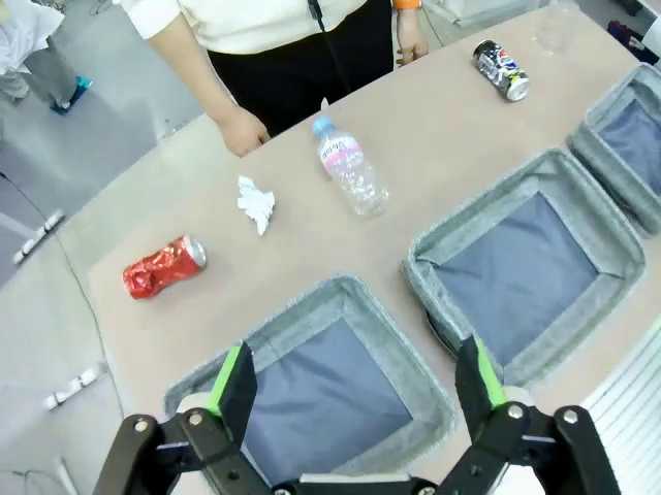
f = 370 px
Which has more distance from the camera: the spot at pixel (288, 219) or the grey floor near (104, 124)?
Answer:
the grey floor near (104, 124)
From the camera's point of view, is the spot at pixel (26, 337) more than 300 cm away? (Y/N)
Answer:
N
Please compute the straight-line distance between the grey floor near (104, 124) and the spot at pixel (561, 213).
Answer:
210.6 cm
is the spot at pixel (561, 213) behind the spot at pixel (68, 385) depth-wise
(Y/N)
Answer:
N
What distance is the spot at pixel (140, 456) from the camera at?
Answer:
7.7 cm
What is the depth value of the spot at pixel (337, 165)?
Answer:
49.9 cm
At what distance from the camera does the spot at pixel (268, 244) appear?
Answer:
52.3 cm
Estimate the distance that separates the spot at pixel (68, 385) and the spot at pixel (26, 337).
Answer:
43.5 cm
